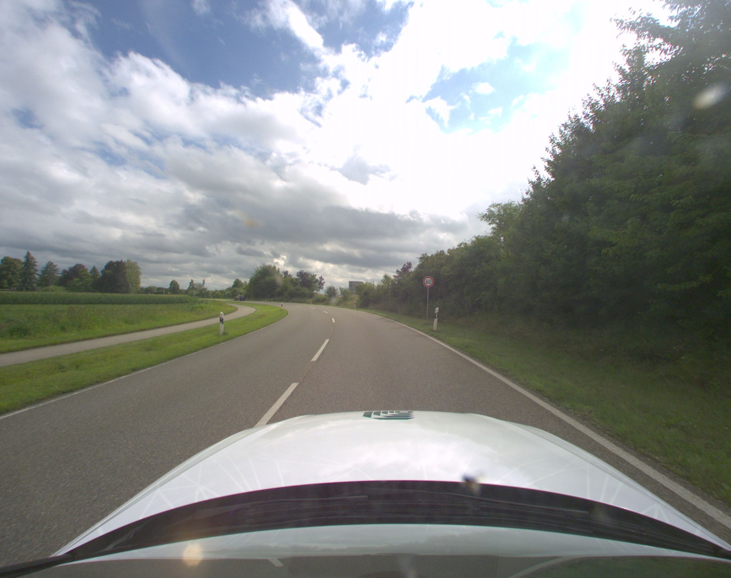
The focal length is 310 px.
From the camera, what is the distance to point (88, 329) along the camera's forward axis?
1583cm

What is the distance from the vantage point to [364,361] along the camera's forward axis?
7195 millimetres

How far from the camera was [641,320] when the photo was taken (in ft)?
24.8

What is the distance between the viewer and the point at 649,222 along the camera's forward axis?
6.06 m

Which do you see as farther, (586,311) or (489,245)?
(489,245)

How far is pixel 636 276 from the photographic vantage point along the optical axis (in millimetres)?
8278

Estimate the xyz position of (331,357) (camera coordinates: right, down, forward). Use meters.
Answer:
(-0.83, 1.74, 7.93)

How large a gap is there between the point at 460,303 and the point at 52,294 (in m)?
83.0

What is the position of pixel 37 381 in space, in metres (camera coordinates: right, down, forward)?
(-6.53, 1.83, 6.54)

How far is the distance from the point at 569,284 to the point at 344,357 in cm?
788

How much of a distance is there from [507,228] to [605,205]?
27.4ft

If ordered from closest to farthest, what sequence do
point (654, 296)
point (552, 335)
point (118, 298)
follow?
point (654, 296)
point (552, 335)
point (118, 298)

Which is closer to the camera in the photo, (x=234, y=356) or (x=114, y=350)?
(x=234, y=356)

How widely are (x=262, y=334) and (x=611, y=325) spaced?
13.0m

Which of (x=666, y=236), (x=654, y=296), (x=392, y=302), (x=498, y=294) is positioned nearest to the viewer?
(x=666, y=236)

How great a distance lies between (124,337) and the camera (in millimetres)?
14147

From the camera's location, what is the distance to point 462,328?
1467 cm

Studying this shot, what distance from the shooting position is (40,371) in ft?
25.2

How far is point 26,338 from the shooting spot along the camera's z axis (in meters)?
13.0

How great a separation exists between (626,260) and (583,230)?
123 centimetres

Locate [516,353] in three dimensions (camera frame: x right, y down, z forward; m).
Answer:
(4.18, 1.74, 8.10)

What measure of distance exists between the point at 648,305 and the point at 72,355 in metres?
15.7

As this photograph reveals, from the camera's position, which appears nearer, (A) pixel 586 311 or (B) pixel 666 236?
(B) pixel 666 236
